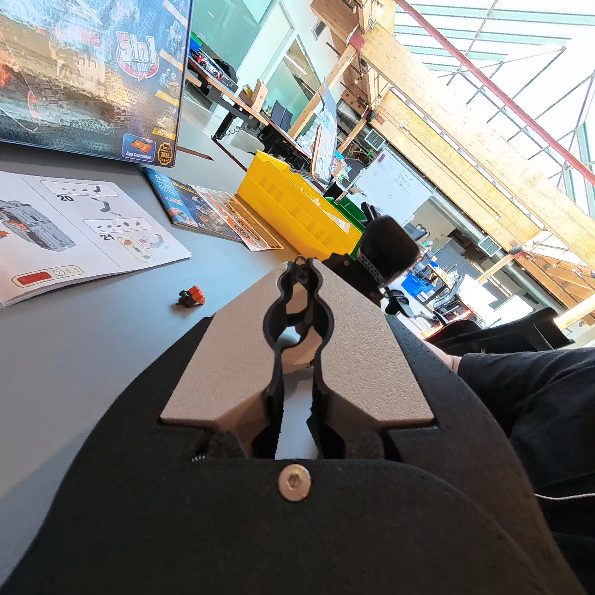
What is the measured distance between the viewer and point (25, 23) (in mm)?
209

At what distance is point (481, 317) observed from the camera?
373.8cm

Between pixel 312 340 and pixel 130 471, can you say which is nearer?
pixel 130 471

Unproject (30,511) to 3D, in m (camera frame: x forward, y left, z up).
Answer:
(0.123, 0.111, -0.089)

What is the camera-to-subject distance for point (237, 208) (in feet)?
1.779

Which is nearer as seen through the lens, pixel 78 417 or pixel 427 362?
pixel 427 362

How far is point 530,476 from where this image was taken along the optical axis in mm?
278

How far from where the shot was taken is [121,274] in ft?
0.796

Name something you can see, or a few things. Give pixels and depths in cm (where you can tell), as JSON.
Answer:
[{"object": "grey counter", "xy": [42, 369], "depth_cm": 15.9}, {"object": "bright skylight", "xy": [510, 9], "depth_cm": 454.4}, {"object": "whiteboard", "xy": [391, 186], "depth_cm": 371.9}, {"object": "red pipe", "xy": [511, 105]}]

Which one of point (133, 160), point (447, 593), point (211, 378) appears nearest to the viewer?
point (447, 593)

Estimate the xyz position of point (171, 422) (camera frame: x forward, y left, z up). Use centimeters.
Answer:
(6.6, 2.9, -2.8)

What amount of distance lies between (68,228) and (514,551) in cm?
30.8

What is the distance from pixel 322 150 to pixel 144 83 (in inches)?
47.35

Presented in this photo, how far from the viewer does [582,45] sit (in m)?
4.549

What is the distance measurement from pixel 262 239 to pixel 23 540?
1.469 feet

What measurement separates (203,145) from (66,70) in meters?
0.506

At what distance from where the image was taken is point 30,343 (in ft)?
0.537

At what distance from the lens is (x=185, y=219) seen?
0.372 meters
